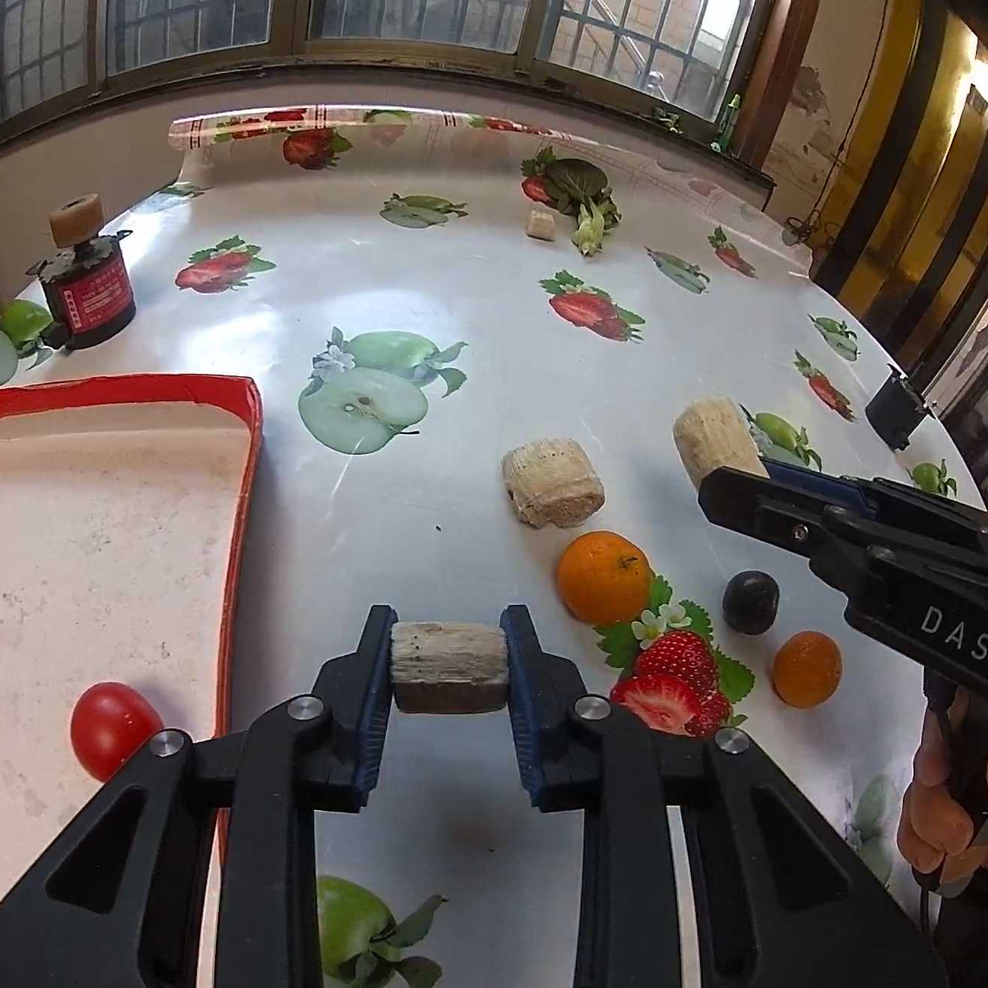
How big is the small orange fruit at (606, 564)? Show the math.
Physical size ~ 3.3 cm
Edges: (592, 623), (614, 533)
Size in pixels = sqrt((614 - 592)**2 + (623 - 533)**2) = 93 px
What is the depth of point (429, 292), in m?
0.282
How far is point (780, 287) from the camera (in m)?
0.473
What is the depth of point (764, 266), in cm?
48.9
